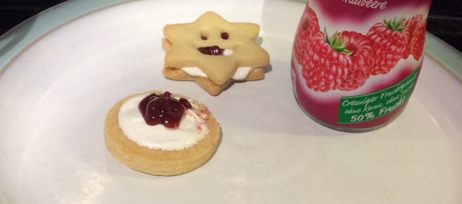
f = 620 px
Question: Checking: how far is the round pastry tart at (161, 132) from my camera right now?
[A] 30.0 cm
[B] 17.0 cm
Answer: [A] 30.0 cm

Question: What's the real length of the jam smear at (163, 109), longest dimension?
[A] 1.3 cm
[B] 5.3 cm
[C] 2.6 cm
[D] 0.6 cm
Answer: [C] 2.6 cm

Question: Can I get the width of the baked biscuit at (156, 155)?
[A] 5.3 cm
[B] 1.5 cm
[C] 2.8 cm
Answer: [A] 5.3 cm

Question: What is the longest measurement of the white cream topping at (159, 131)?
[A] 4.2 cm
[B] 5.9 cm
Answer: [A] 4.2 cm

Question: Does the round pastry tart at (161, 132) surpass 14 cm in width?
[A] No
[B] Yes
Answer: [A] No

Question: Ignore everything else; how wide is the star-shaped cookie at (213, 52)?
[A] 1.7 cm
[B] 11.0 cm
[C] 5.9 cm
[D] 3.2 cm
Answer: [C] 5.9 cm

